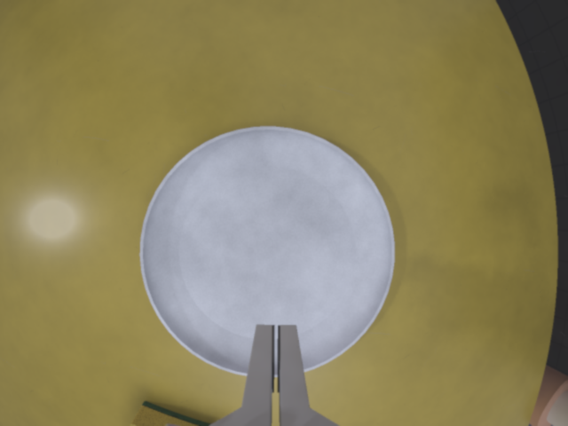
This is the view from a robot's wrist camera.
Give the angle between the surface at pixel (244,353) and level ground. 28 deg.
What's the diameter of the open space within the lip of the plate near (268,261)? 159 millimeters.
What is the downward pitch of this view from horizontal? 85 deg.
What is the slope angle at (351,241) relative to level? 1 deg.
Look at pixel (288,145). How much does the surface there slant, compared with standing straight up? 55 deg.
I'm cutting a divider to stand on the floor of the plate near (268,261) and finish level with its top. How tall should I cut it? 16 millimeters.
